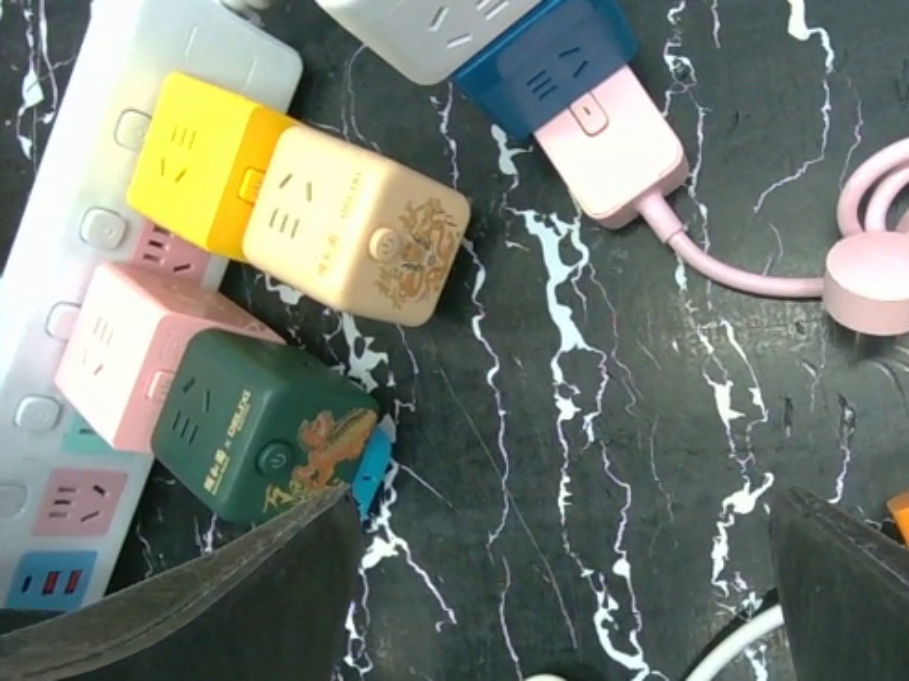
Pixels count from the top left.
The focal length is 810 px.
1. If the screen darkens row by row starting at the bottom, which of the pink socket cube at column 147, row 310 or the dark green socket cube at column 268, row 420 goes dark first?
the dark green socket cube
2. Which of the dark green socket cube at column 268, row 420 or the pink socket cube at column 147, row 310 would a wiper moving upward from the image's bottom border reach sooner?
the dark green socket cube
